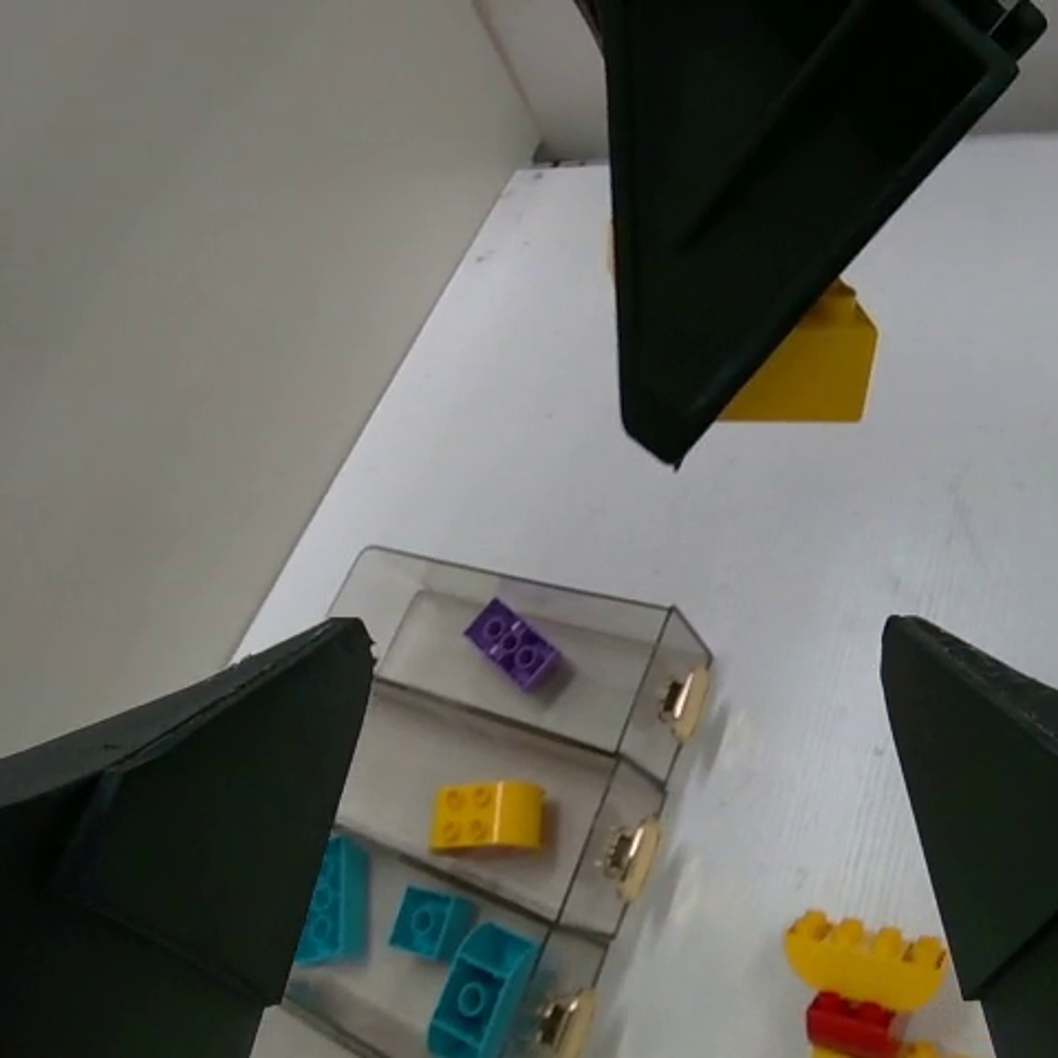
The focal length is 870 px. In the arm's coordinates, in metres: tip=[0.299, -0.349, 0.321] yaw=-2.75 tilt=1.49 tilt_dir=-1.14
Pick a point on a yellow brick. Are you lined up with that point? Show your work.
Yellow brick: pixel (812, 369)
Where the gripper would land if lowered straight down: (896, 928)
Error right in the image ≈ 0.040 m (measured in the arm's xy plane; from this camera angle, the point appears left of the landing spot)
Error up in the image ≈ 0.046 m
Image right, in the arm's axes = (cos(yaw), sin(yaw)) = (cos(-2.75), sin(-2.75)) = (-0.924, -0.382)
Image up, in the arm's axes = (-sin(yaw), cos(yaw)) = (0.382, -0.924)
Move = error right * image right + error up * image up = 0.040 * (-0.924, -0.382) + 0.046 * (0.382, -0.924) = (-0.019, -0.058) m
Goal = tip + move = (0.299, -0.349) + (-0.019, -0.058) = (0.280, -0.407) m
Length of the move = sqrt((-0.019)^2 + (-0.058)^2) = 0.061 m
Lined up (within 0.02 m)? 0.061 >= 0.02, so no
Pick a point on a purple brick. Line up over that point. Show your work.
Purple brick: pixel (514, 644)
Where the gripper would land if lowered straight down: (896, 928)
Error right in the image ≈ -0.196 m
Error up in the image ≈ 0.167 m
Image right, in the arm's axes = (cos(yaw), sin(yaw)) = (cos(-2.75), sin(-2.75)) = (-0.924, -0.382)
Image up, in the arm's axes = (-sin(yaw), cos(yaw)) = (0.382, -0.924)
Move = error right * image right + error up * image up = -0.196 * (-0.924, -0.382) + 0.167 * (0.382, -0.924) = (0.245, -0.079) m
Goal = tip + move = (0.299, -0.349) + (0.245, -0.079) = (0.544, -0.428) m
Length of the move = sqrt(0.245^2 + (-0.079)^2) = 0.257 m
Lined up to begin with (within 0.02 m)? 0.257 >= 0.02, so no
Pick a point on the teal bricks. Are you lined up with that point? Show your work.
Teal bricks: pixel (413, 926)
Where the gripper would land if lowered straight down: (896, 928)
Error right in the image ≈ -0.238 m
Error up in the image ≈ 0.011 m
Image right, in the arm's axes = (cos(yaw), sin(yaw)) = (cos(-2.75), sin(-2.75)) = (-0.924, -0.382)
Image up, in the arm's axes = (-sin(yaw), cos(yaw)) = (0.382, -0.924)
Move = error right * image right + error up * image up = -0.238 * (-0.924, -0.382) + 0.011 * (0.382, -0.924) = (0.224, 0.081) m
Goal = tip + move = (0.299, -0.349) + (0.224, 0.081) = (0.523, -0.268) m
Length of the move = sqrt(0.224^2 + 0.081^2) = 0.238 m
Lined up (within 0.02 m)? 0.238 >= 0.02, so no
